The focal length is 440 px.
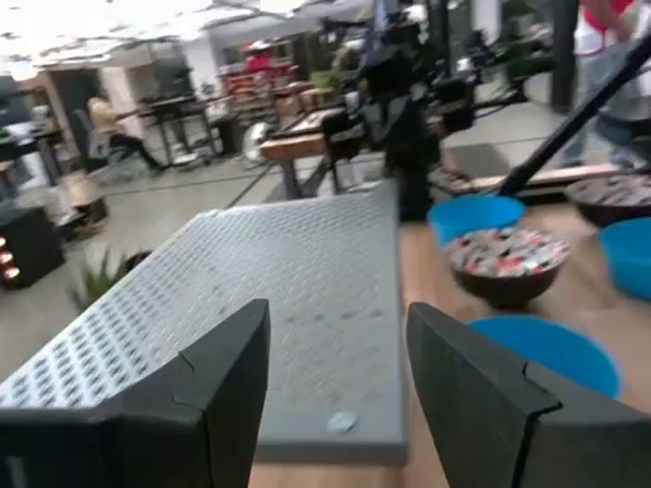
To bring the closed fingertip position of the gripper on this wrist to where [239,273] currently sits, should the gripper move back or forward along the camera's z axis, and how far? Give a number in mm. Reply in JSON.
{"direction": "forward", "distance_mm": 226}

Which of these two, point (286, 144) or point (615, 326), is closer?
point (615, 326)

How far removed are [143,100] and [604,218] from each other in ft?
16.714

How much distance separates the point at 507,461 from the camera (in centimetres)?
6.6

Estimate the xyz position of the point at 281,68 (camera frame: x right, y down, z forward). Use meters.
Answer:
(-0.469, -1.848, 4.611)

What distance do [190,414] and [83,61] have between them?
5.258 metres

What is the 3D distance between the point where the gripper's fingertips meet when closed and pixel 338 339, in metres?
0.126

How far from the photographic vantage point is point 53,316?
2506 mm

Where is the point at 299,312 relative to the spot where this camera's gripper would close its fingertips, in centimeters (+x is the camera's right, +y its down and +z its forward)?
(-2.2, 2.2, 15.7)

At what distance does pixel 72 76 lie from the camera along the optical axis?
14.361ft

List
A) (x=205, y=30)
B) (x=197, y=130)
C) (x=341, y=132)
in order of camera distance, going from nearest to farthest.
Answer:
(x=341, y=132) → (x=205, y=30) → (x=197, y=130)

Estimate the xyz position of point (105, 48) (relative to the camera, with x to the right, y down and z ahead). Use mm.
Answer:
(-2274, -2021, 4412)

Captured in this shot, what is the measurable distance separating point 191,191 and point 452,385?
15.371 feet

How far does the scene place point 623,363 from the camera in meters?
0.374

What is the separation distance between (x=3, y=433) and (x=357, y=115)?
593 mm

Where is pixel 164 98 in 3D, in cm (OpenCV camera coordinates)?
(-180.4, -163.4, 484.3)

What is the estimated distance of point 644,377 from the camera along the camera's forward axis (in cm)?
35.7

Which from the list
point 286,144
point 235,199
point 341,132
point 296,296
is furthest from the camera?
point 235,199

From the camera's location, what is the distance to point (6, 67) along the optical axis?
12.841 feet

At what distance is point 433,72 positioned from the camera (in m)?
0.617

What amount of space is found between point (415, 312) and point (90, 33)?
5.247 metres

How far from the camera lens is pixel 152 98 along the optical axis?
15.784 feet

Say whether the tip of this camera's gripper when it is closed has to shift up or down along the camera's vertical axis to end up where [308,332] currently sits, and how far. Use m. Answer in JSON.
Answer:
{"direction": "down", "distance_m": 0.029}

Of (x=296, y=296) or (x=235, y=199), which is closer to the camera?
(x=296, y=296)

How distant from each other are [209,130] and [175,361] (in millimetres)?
5530

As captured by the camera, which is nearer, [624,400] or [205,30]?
[624,400]

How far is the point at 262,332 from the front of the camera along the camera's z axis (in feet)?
0.289
